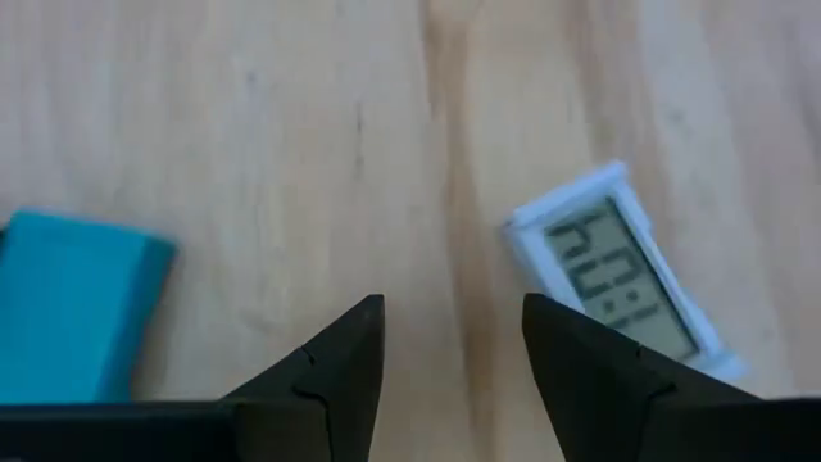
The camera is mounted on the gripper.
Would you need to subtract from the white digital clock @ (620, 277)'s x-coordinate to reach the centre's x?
yes
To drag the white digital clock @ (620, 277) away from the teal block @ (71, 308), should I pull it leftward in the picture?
no
